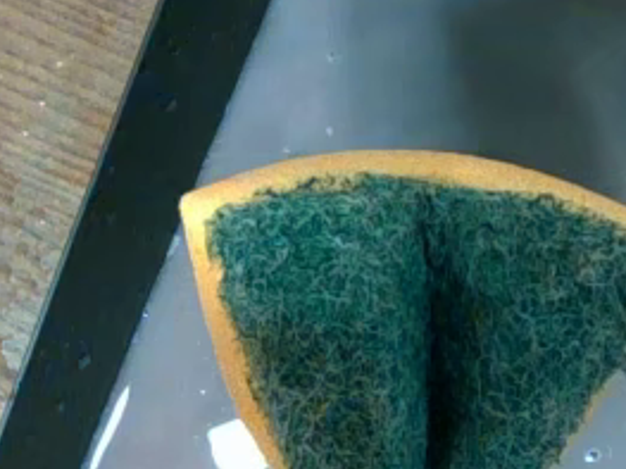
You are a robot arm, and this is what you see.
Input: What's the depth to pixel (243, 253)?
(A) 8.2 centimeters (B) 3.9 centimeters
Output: (A)
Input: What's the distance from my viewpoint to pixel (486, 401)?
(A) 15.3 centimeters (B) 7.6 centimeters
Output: (B)
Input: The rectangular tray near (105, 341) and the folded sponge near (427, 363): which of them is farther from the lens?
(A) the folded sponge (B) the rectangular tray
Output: (B)
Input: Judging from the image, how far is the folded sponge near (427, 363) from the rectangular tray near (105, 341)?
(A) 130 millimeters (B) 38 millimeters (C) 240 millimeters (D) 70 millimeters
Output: (A)
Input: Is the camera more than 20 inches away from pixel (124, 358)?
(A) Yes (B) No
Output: (B)
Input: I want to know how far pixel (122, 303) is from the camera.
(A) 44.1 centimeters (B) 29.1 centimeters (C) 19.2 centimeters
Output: (C)
